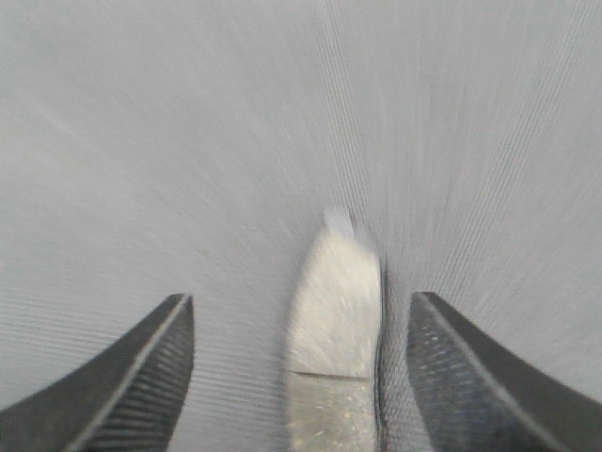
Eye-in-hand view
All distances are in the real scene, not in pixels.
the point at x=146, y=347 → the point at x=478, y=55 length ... 207 mm
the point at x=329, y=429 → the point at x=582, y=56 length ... 201 mm
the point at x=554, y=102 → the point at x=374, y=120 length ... 81 mm
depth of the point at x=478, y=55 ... 227 mm
